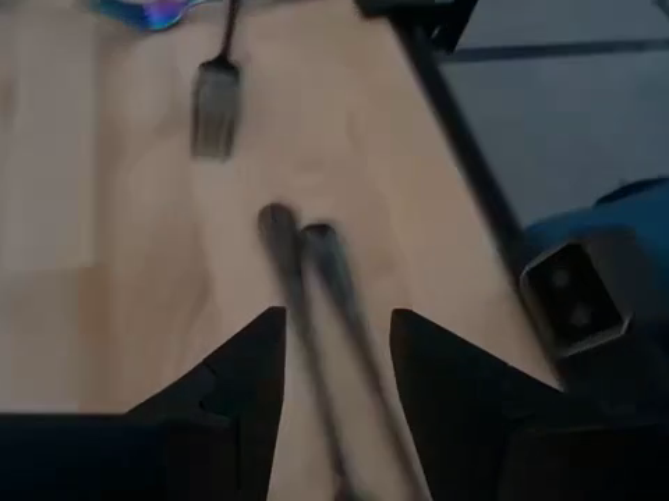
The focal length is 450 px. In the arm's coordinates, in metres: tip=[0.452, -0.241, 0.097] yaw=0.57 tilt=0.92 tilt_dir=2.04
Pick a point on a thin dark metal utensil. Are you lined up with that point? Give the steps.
Thin dark metal utensil: at (219, 75)
Where the gripper would land if it went straight down: (302, 420)
Offset right in the picture ≈ -0.051 m
Offset up in the picture ≈ 0.192 m
Picture right, in the arm's axes = (cos(yaw), sin(yaw)) = (cos(0.57), sin(0.57)) = (0.842, 0.540)
Picture up, in the arm's axes = (-sin(yaw), cos(yaw)) = (-0.540, 0.842)
Move = offset right · picture right + offset up · picture up = -0.051 · (0.842, 0.540) + 0.192 · (-0.540, 0.842) = (-0.147, 0.134) m
Target = tip + move = (0.452, -0.241) + (-0.147, 0.134) = (0.305, -0.107) m
Length of the move = √((-0.147)² + 0.134²) = 0.199 m
Lined up (within 0.02 m)? 0.199 ≥ 0.02, so no
